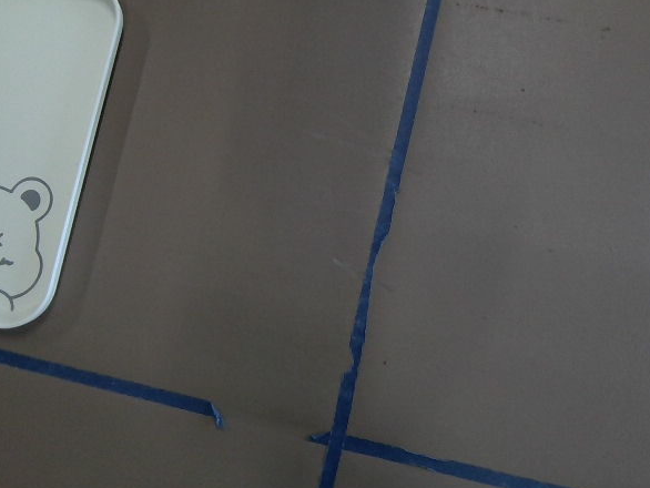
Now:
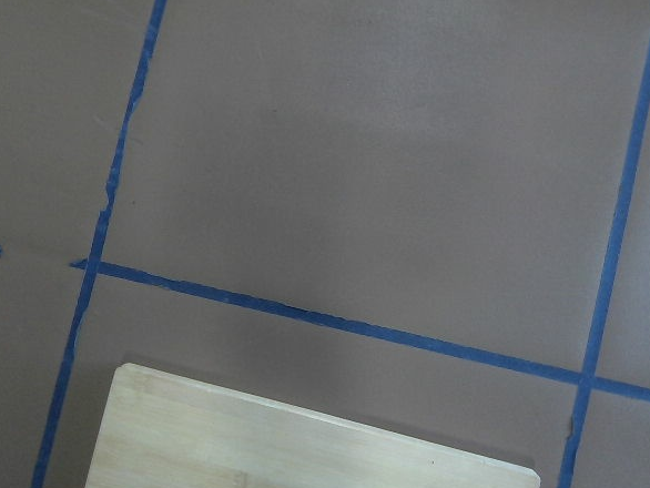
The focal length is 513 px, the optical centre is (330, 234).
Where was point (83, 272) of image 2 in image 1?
[326, 448]
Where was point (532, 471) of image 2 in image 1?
out of view
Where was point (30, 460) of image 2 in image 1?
out of view
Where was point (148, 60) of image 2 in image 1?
[394, 192]
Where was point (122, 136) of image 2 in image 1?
[367, 282]
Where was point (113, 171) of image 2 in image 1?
[358, 324]
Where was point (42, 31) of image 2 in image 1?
[268, 159]
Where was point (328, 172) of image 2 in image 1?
[622, 326]
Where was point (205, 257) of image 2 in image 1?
[476, 431]
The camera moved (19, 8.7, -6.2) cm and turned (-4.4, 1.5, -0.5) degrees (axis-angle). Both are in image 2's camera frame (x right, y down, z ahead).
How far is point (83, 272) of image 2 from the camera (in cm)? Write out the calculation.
In image 1: (326, 448)
Lens distortion: small
With the camera's turn undone = (326, 448) rotated by (4.4, -1.5, 0.5) degrees = (311, 403)
Shift in x = 311 − 83 = 228 px
Pixels from centre = 311 − 330 = -19 px
Depth = (focal length × move right − pixels from centre × move ahead) / shift = (513 × 19 − (-19) × (-6.2)) / 228 = (9747 − 117.8) / 228 = 9629.2 / 228 = 42.2 cm
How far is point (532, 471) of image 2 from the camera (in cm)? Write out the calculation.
In image 1: out of view, so can't triangulate
Estimated depth ≈ 39.0 cm
